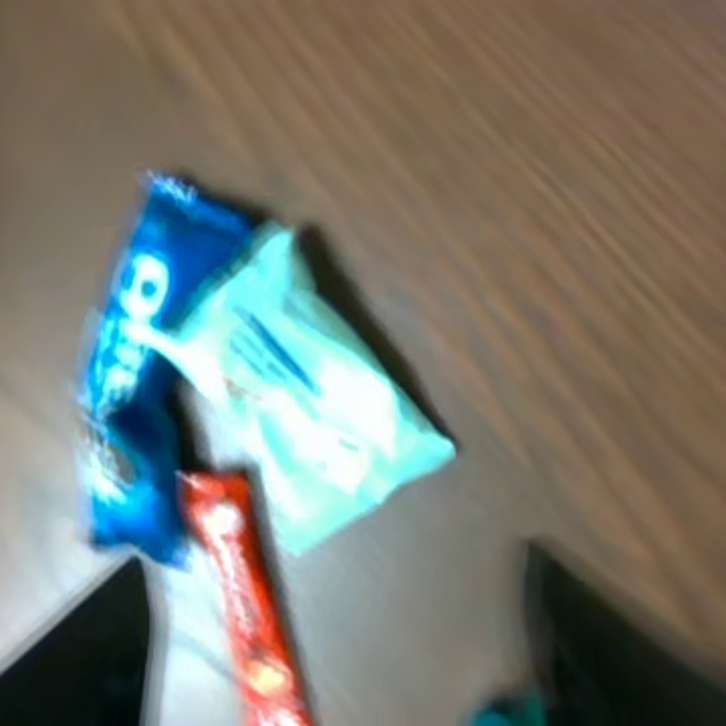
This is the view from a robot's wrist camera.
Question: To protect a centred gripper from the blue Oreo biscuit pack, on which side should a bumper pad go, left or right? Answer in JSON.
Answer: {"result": "left"}

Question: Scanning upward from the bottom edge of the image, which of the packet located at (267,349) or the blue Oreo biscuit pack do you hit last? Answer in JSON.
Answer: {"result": "the blue Oreo biscuit pack"}

